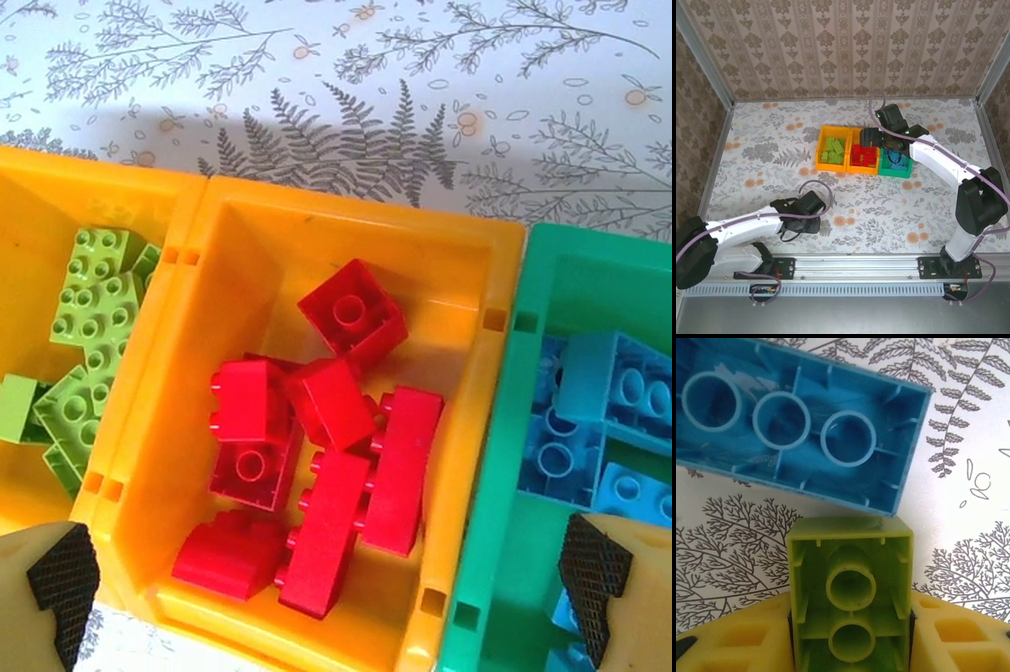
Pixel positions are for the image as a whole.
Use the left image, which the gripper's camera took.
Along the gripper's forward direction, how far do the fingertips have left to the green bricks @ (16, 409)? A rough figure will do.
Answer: Around 15 centimeters
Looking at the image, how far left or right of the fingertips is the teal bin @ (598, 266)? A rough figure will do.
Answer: Right by 9 centimeters
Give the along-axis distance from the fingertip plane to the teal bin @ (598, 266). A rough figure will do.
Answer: Around 10 centimeters
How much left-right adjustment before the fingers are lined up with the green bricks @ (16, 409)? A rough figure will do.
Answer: Left by 15 centimeters
